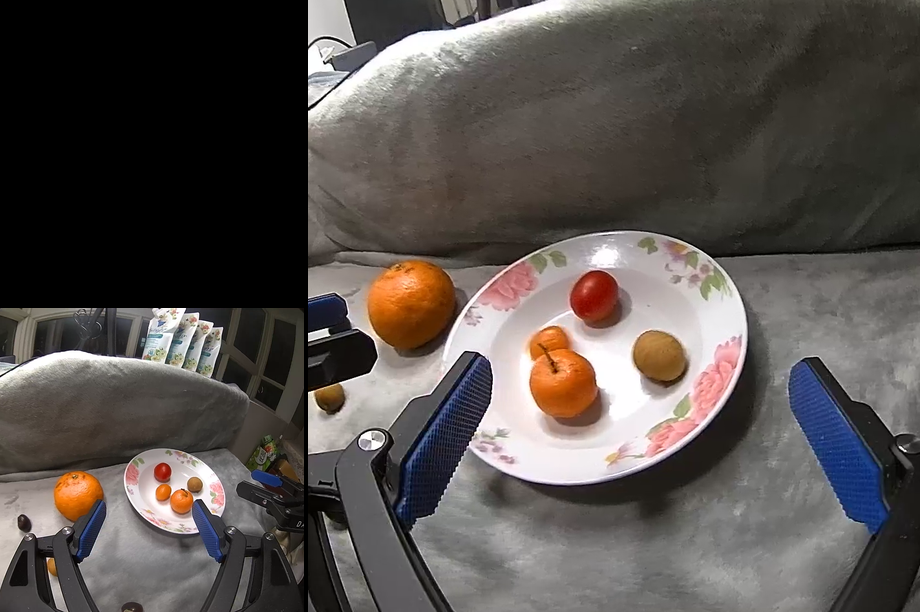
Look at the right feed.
By my estimate, the mandarin at (565, 382) is 19 centimeters from the camera.
A grasp on the brown longan at (659, 356) requires a jaw opening of about 3 centimeters.
For the red tomato at (595, 295), the width is 3 centimeters.
The photo places the small brown fruit at (330, 398) at a depth of 22 centimeters.
